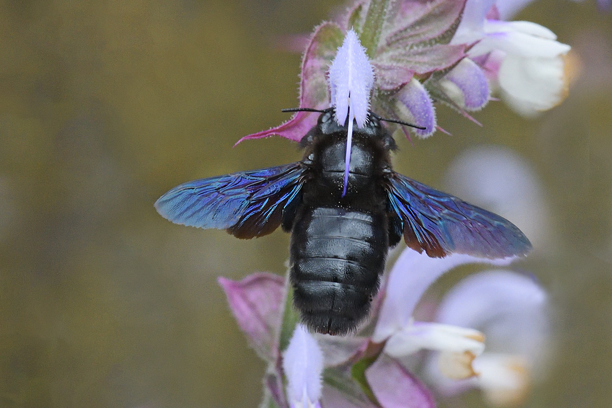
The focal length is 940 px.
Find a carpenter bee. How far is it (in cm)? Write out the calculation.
Pixel: (341, 218)
Edges: (161, 199), (528, 242)
Span in pixels = sqrt((528 - 161)^2 + (242 - 199)^2) = 370 px
Physical span: about 4.1 cm
Distance = focal length * physical span / span in pixels = 940 * 4.1 / 370 = 10.4 cm
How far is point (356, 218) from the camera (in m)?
0.10
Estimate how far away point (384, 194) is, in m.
0.11
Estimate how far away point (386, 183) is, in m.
0.11
